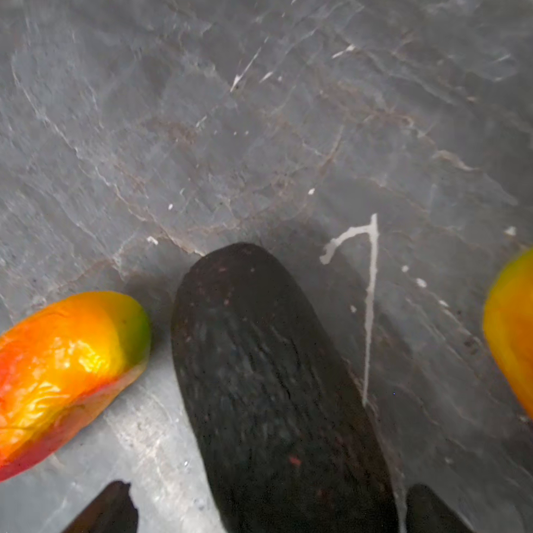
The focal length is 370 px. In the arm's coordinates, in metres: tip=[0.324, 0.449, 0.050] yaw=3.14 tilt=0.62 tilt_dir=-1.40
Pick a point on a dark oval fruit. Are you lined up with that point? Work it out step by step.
Dark oval fruit: at (278, 405)
Where the gripper would land if it went straight down: (282, 499)
Offset right in the picture ~ 0.001 m
Offset up in the picture ~ 0.024 m
Picture right, in the arm's axes = (cos(yaw), sin(yaw)) = (cos(3.14), sin(3.14)) = (-1.000, 0.002)
Picture up, in the arm's axes = (-sin(yaw), cos(yaw)) = (-0.002, -1.000)
Move = offset right * picture right + offset up * picture up = 0.001 * (-1.000, 0.002) + 0.024 * (-0.002, -1.000) = (-0.001, -0.024) m
New position = tip + move = (0.324, 0.449) + (-0.001, -0.024) = (0.323, 0.425) m
Length of the move = sqrt((-0.001)**2 + (-0.024)**2) = 0.024 m
Lined up (within 0.02 m)? 0.024 >= 0.02, so no
